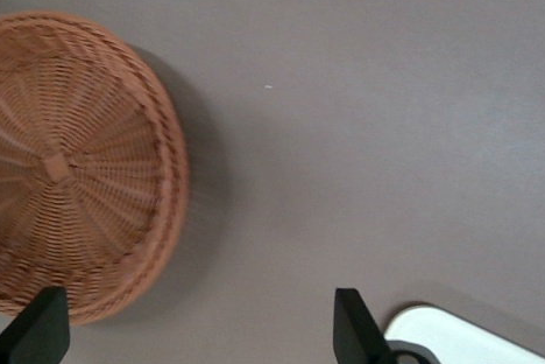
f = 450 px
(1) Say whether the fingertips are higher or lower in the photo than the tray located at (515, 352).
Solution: In the photo, the fingertips appear higher than the tray located at (515, 352).
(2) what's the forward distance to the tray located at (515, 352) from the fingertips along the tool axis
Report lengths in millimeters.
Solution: Roughly 203 millimeters.
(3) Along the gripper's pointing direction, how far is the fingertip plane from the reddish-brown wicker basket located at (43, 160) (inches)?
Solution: Approximately 11.6 inches.
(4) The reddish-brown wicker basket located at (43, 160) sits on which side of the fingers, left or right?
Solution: Left, that's it.
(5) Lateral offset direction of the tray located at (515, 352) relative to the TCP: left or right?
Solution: right
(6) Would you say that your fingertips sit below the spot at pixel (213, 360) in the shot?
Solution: No.
